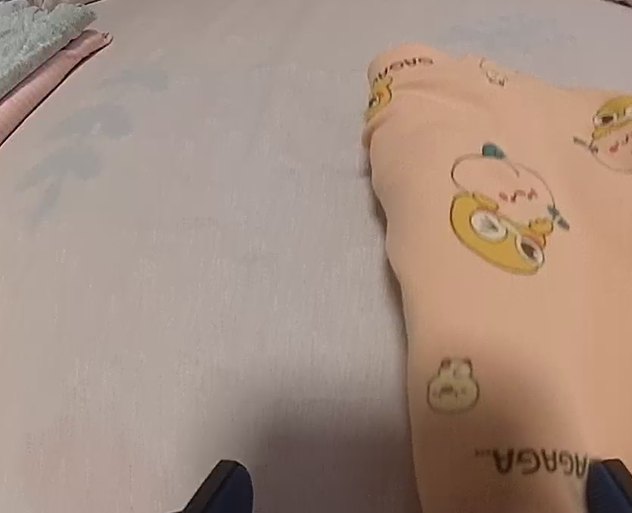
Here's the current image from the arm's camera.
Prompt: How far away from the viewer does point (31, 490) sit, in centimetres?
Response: Its depth is about 12.9 cm.

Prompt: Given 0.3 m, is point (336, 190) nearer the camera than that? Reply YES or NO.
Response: YES

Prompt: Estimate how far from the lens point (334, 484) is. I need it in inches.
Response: Its depth is about 4.7 in.

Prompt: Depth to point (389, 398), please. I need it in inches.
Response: I'd say 5.2 in.

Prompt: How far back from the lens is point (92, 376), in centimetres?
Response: The depth is 15.3 cm.

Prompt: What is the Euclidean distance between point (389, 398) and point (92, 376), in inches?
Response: My estimate is 4.1 in.

